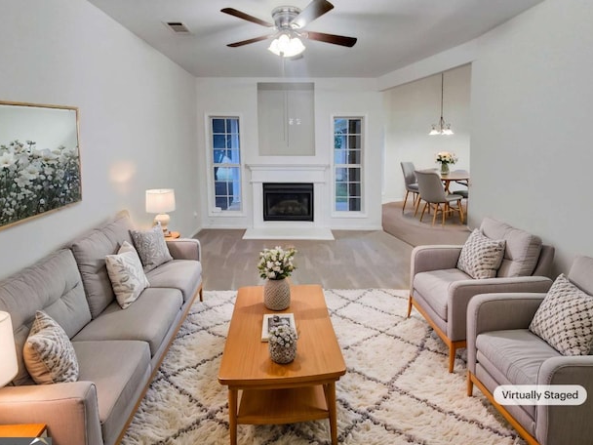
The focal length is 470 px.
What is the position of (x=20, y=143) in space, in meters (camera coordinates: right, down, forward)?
(-1.65, -0.47, 2.79)

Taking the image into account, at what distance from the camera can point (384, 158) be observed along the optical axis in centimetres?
1098

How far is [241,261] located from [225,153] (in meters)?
2.77

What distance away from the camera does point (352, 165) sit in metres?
8.26

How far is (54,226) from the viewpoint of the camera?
320 cm

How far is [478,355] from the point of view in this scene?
272 centimetres

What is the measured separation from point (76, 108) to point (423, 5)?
9.31 ft

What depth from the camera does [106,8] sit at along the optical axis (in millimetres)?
3825

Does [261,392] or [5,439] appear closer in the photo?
[5,439]

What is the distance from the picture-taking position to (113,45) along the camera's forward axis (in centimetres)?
422

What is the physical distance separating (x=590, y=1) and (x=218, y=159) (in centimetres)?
606

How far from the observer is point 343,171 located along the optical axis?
831 centimetres

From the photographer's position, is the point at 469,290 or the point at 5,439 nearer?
the point at 5,439

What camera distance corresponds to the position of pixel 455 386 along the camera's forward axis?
2963mm

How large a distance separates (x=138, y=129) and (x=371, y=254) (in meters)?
3.39

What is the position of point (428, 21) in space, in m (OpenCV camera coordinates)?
(1.21, -1.84, 4.30)

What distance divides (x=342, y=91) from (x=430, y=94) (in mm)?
3716

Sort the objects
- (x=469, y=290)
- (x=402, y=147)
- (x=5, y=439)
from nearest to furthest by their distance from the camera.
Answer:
(x=5, y=439)
(x=469, y=290)
(x=402, y=147)

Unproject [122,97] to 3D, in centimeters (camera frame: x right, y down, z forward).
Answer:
(-167, -120, 446)

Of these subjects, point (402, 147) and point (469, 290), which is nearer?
point (469, 290)

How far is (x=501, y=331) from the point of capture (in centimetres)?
275

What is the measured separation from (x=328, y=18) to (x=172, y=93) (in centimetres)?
287

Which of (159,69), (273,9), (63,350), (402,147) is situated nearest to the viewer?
(63,350)
